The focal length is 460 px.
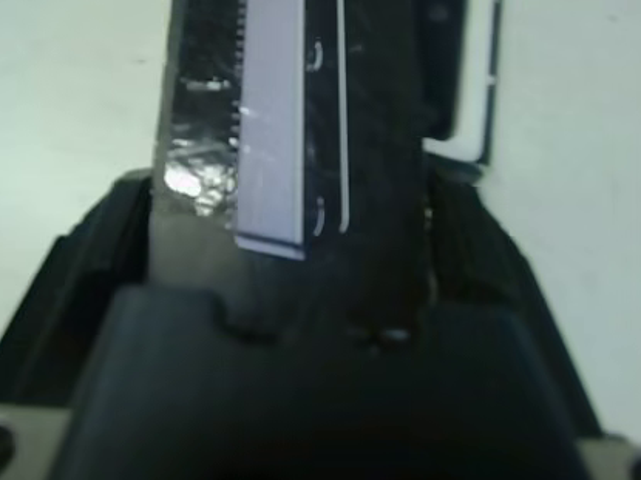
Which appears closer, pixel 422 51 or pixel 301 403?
pixel 301 403

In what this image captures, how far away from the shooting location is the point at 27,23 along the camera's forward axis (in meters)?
0.13

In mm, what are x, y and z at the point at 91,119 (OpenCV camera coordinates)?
(-66, -35, 126)

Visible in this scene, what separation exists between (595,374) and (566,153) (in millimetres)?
71

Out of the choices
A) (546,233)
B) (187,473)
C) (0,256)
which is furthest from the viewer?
(546,233)

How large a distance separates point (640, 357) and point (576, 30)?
122 mm

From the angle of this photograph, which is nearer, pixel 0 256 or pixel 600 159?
pixel 0 256

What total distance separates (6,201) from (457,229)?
0.367ft

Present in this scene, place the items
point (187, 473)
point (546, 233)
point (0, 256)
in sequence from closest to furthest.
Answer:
point (187, 473), point (0, 256), point (546, 233)

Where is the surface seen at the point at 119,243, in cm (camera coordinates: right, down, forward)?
(-3.6, 0.1, 7.9)

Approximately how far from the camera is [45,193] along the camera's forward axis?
0.12 m

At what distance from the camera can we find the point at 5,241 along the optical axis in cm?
11.1

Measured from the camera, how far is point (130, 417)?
0.146ft

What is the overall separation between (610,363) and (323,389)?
4.87 inches

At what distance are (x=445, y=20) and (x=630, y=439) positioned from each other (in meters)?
0.13

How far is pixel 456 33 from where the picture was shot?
0.14 meters

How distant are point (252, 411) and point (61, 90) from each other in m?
0.12

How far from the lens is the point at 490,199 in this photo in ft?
0.48

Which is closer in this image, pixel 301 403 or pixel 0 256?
pixel 301 403

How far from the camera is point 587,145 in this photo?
0.534ft

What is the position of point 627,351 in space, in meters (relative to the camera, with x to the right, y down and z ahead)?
(0.089, 0.032, 0.142)

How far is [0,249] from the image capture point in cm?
11.0

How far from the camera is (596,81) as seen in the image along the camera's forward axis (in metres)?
0.17
